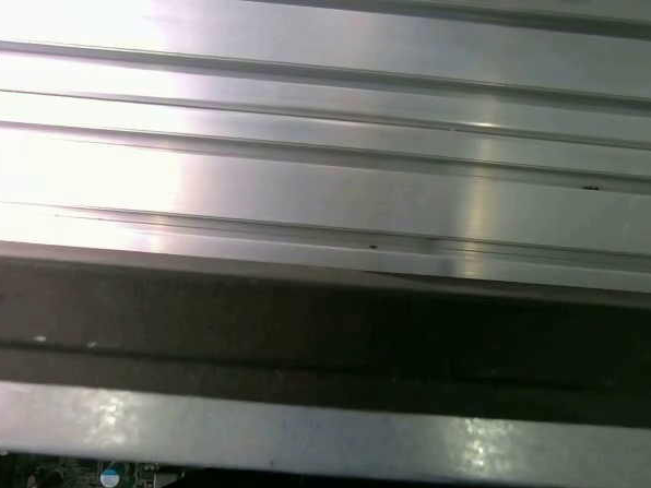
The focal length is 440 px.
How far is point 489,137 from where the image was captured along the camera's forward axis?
22.0 cm

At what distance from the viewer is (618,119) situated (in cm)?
22.1

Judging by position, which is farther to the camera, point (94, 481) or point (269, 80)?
point (269, 80)

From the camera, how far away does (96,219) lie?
0.212 m

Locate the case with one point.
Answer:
(326, 332)

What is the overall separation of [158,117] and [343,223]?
0.106 meters

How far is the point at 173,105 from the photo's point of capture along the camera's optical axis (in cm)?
21.5

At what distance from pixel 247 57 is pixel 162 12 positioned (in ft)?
0.156

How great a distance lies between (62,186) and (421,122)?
181 millimetres

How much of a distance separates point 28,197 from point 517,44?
10.05 inches

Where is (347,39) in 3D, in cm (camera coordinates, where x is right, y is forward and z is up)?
(1.1, 21.6, 10.2)

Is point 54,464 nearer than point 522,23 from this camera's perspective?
Yes

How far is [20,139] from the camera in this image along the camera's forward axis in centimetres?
21.1

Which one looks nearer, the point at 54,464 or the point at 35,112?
the point at 54,464

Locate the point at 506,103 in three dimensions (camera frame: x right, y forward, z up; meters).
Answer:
(0.092, 0.220, 0.072)

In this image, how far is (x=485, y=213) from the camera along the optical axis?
219 mm

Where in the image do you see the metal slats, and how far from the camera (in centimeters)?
(326, 146), 21.7 centimeters

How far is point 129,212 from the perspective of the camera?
8.41 inches

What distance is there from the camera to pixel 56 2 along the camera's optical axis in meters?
0.212
